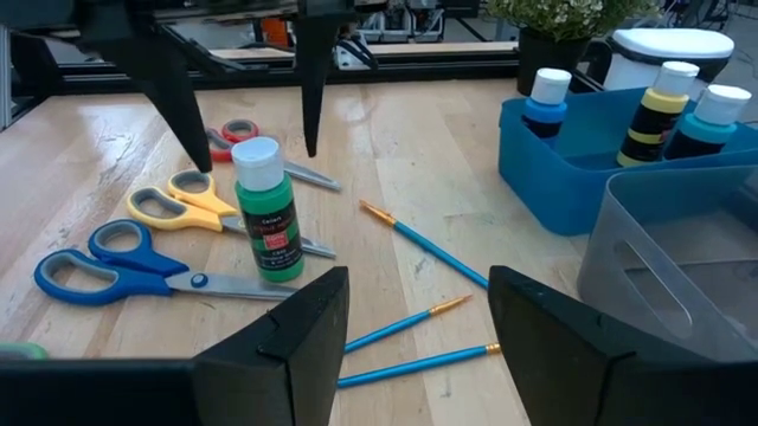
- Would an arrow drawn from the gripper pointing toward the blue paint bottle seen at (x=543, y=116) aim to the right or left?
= right
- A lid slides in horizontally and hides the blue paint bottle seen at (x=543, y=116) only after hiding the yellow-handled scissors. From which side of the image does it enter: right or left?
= left
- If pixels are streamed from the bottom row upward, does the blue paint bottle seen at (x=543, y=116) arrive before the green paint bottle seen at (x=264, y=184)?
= no
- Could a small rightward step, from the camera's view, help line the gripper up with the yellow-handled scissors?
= no
